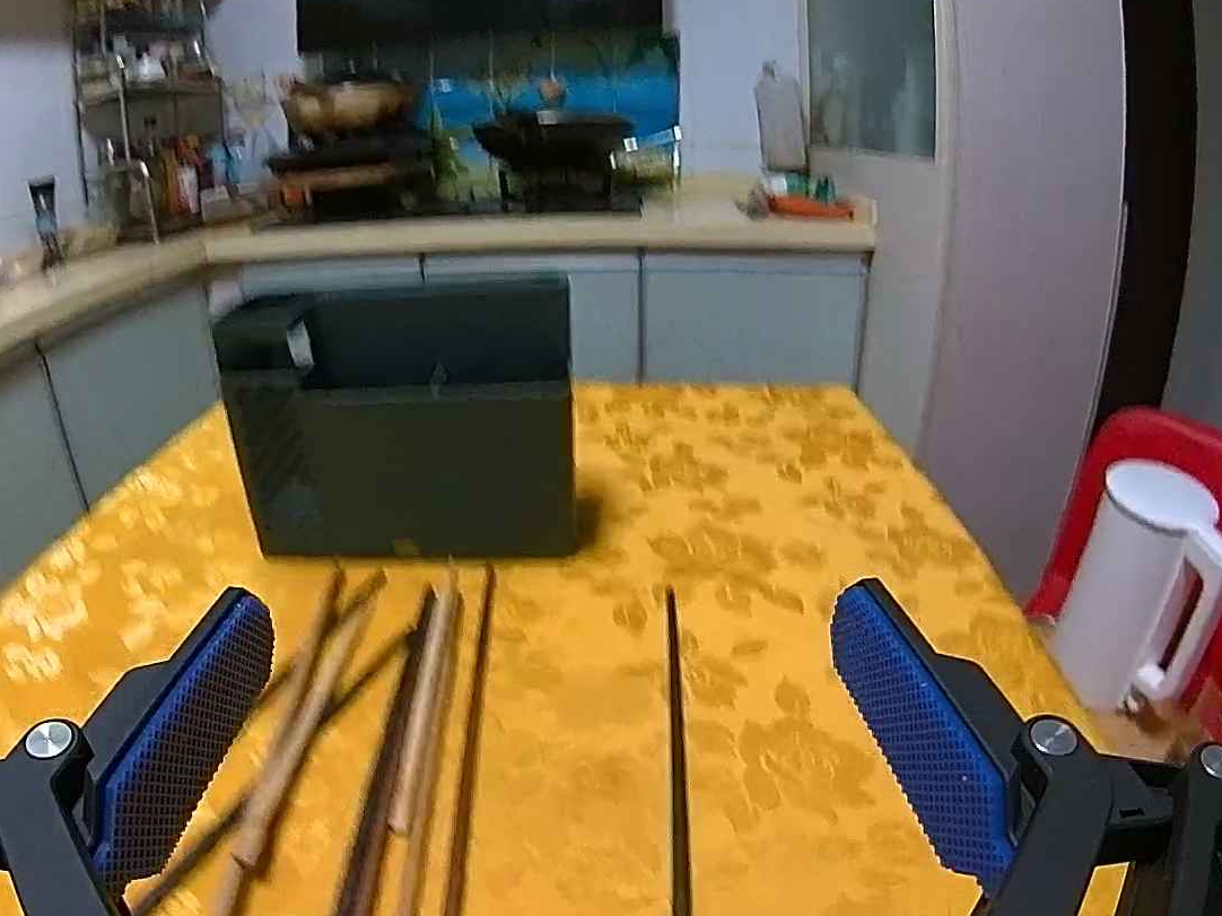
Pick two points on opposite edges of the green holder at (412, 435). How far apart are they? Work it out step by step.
Real size ≈ 16.9 cm
Opposite edges: (391, 285), (400, 560)
Apparent size = √((400 − 391)² + (560 − 285)²) = 275 px
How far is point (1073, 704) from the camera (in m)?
0.257
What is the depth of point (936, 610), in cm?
34.6
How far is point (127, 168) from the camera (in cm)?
120.8
